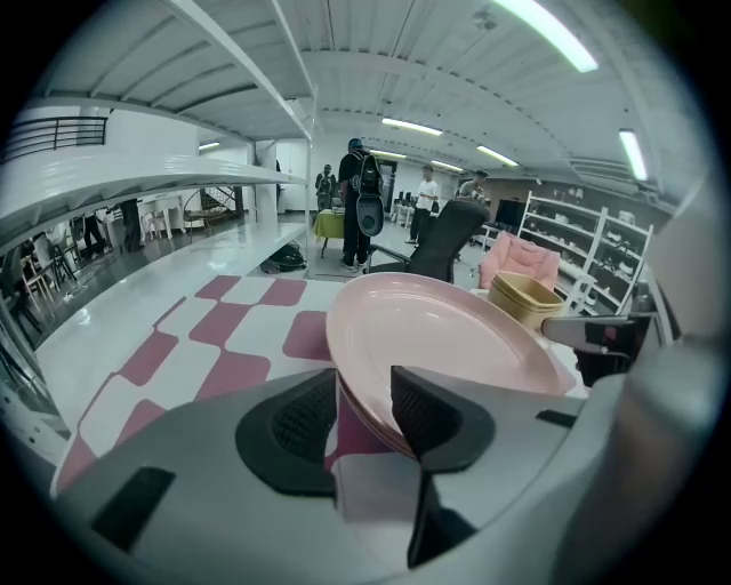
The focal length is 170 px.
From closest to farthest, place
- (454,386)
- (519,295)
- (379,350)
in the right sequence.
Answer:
(454,386) < (379,350) < (519,295)

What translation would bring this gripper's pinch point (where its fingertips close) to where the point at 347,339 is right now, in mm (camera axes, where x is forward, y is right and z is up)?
(32, -21, 8)

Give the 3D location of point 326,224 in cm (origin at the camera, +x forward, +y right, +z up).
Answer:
(218.4, -48.8, 82.6)

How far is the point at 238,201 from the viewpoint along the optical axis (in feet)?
11.293

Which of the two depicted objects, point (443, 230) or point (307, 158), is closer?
point (443, 230)

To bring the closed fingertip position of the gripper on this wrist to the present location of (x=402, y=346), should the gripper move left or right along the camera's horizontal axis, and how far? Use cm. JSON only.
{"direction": "right", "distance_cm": 3.0}

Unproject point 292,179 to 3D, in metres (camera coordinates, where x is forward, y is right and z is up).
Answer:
(1.044, -0.489, 0.748)

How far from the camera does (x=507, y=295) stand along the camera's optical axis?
24.4 centimetres

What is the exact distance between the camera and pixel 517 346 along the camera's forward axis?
16.2 centimetres

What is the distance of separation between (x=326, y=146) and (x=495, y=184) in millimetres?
5284

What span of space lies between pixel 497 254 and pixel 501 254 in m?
0.059

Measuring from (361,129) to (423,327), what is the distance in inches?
220.20

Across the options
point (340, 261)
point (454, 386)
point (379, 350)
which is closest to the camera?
point (454, 386)

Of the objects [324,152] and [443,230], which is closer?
[443,230]

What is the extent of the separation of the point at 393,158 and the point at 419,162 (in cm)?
86.6

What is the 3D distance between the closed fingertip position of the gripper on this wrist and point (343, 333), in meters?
0.044

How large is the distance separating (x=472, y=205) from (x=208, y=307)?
96.2cm

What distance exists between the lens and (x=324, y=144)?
152.91 inches

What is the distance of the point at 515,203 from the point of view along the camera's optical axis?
3.638 m

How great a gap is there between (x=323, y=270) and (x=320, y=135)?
4.330 m

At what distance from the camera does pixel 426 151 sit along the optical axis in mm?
4490

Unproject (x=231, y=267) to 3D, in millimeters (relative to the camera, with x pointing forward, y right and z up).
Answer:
(594, -531, 75)

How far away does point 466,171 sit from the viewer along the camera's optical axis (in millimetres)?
4733

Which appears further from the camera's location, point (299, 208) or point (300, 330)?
point (299, 208)

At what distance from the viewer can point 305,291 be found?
0.923 feet

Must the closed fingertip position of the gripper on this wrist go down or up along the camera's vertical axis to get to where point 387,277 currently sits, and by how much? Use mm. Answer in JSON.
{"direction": "up", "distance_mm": 65}

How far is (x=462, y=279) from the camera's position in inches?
104.01
